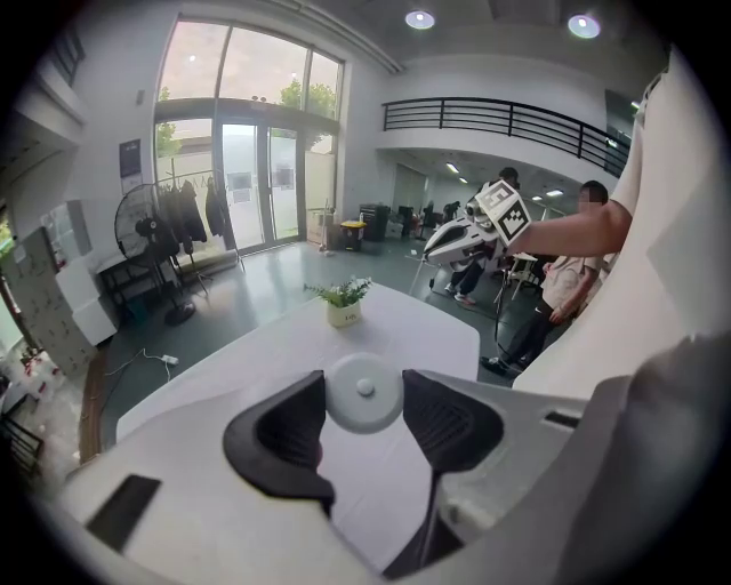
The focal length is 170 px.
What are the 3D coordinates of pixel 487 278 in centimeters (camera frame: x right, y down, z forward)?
(258.5, -23.3, 311.0)

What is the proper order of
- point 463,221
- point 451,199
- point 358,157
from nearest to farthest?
point 463,221
point 358,157
point 451,199

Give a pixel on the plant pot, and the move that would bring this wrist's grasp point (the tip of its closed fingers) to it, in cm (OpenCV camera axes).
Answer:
(343, 317), offset (-7.4, 4.2, 47.4)

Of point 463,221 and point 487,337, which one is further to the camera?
point 487,337

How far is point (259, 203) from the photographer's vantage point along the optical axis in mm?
2822

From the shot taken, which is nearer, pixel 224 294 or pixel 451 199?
pixel 224 294

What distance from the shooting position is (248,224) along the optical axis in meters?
2.82

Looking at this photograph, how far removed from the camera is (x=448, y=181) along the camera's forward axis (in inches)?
218.89

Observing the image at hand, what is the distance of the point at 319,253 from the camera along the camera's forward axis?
3.35 metres

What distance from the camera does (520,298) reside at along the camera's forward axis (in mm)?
2445

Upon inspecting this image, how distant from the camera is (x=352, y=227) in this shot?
326.2 centimetres

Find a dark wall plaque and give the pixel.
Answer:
[126, 158]

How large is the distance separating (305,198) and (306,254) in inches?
56.67

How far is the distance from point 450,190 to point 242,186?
22.036 ft

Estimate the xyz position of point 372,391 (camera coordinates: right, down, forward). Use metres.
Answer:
(0.006, 0.057, 0.087)

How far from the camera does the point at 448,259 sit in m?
0.30

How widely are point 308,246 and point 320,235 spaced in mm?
393

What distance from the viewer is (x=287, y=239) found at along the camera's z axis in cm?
361.6

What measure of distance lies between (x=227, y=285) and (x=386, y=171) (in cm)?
535.3
